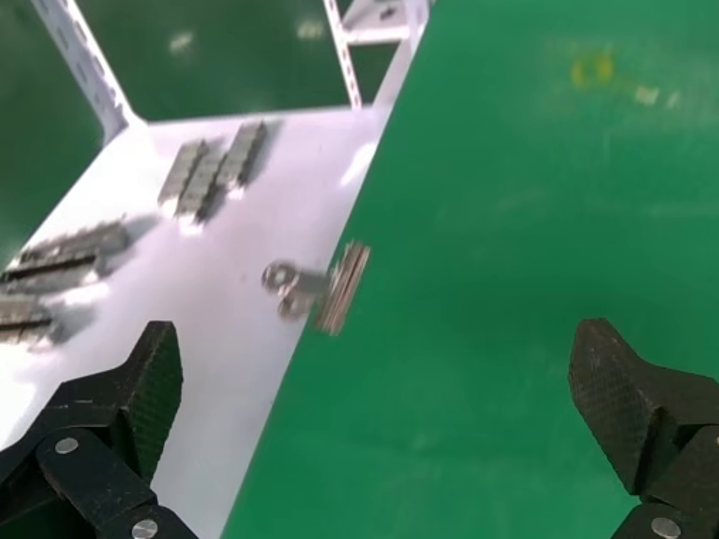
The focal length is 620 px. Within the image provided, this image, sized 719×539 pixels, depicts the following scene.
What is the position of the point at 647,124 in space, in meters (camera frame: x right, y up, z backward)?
(0.180, 0.091, -0.399)

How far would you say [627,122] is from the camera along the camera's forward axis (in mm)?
405

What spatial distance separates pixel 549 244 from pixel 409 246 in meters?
0.080

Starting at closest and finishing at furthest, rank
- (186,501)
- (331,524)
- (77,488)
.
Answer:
(77,488), (331,524), (186,501)

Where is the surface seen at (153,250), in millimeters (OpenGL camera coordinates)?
(-188, 17, -555)

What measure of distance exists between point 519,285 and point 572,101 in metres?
0.165

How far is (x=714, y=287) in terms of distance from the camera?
0.312m

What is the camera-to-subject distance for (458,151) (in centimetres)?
42.2

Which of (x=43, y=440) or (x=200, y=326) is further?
(x=200, y=326)

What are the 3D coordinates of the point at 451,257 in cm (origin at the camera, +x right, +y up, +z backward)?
(5.3, 0.7, -36.1)

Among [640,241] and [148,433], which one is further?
[640,241]

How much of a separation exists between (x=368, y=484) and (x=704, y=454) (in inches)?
7.75

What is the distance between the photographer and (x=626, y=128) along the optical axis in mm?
401

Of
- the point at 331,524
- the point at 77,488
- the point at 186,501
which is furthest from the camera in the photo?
the point at 186,501

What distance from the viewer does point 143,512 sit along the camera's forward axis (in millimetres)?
88

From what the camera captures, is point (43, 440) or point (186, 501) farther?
point (186, 501)

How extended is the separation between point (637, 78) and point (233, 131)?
15.72 inches

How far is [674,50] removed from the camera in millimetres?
445

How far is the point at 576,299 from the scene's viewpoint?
32.4cm

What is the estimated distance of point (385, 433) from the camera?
0.965 feet

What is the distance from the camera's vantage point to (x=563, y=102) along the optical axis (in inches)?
16.97

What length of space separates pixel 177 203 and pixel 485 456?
0.404 meters
